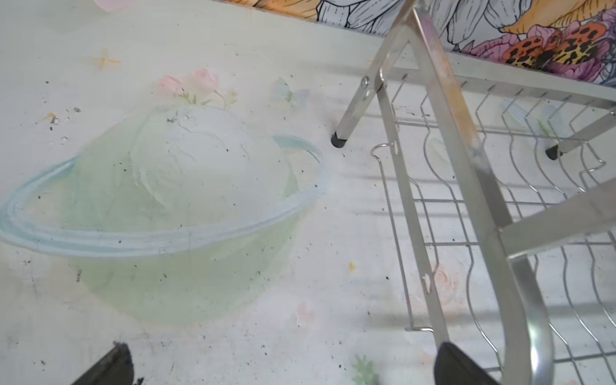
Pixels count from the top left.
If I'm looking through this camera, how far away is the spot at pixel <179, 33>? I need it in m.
about 0.338 meters

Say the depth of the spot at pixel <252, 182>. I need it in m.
about 0.287 meters

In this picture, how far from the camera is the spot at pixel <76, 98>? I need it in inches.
about 10.6 inches

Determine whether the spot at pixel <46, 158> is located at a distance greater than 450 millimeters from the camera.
no

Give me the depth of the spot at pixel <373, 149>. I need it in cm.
about 34.7 centimeters

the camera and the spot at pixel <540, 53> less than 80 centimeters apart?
yes

